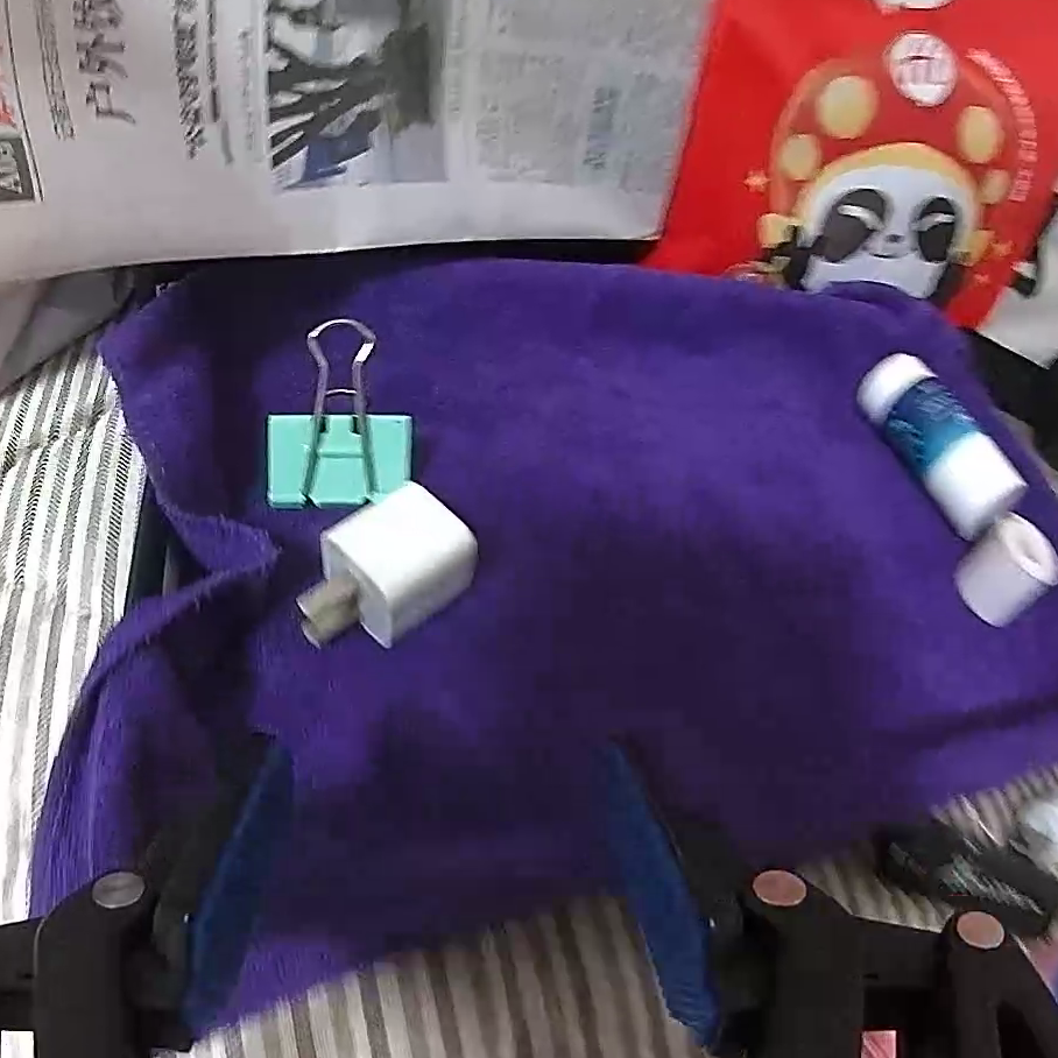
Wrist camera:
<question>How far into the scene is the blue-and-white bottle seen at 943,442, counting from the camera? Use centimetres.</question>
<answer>Depth: 23 centimetres.</answer>
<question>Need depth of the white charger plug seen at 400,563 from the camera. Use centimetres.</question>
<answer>It's about 17 centimetres away.</answer>
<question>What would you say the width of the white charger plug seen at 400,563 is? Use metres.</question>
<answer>I'd put it at 0.03 metres.</answer>
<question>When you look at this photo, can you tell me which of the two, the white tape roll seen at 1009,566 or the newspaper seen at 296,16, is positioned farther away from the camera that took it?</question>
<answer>The white tape roll, I'd say.</answer>
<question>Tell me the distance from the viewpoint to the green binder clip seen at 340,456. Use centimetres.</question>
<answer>20 centimetres or so.</answer>
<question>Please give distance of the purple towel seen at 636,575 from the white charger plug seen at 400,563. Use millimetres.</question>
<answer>About 76 millimetres apart.</answer>
